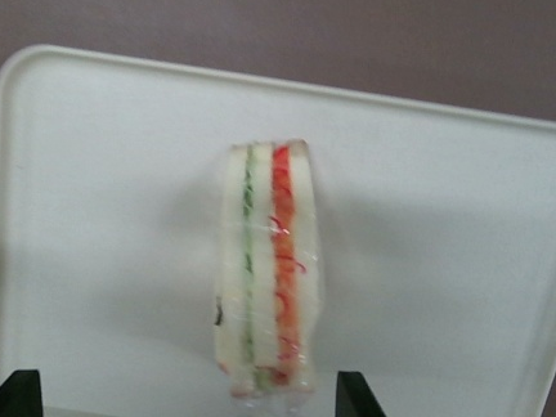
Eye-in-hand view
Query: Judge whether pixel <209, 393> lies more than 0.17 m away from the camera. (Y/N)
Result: Y
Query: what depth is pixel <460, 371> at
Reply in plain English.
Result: Close to 0.352 m.
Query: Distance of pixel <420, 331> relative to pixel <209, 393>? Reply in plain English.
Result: Estimated: 0.151 m.
